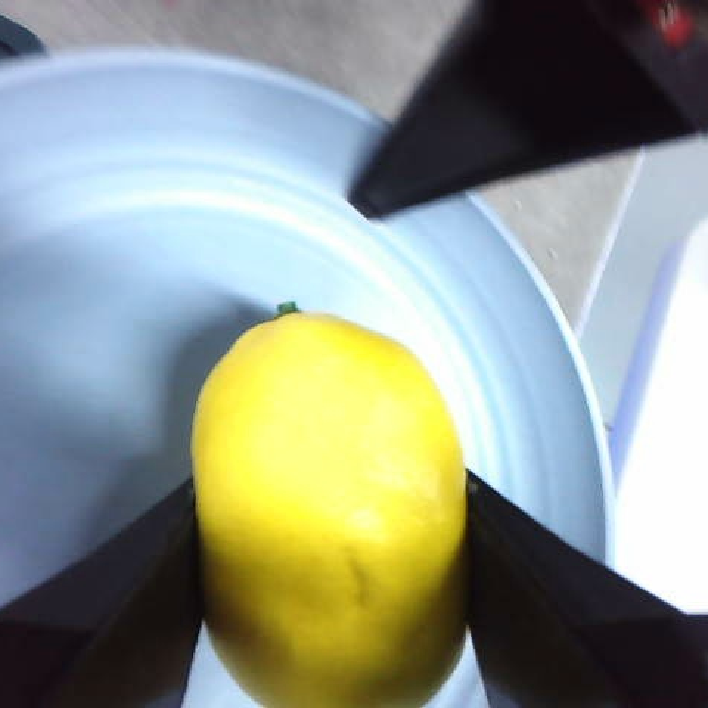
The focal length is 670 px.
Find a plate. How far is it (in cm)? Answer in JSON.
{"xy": [77, 221], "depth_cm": 18.2}
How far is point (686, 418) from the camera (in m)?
0.310
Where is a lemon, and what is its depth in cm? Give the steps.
Pixel: (329, 472)
Opposite edges: (196, 509), (465, 509)
Apparent size = 465 − 196 = 269 px
Physical size ≈ 4.3 cm
Depth = focal length × physical size ÷ apparent size = 670 × 4.3 ÷ 269 = 10.7 cm
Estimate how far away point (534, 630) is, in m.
0.088
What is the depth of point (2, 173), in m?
0.167
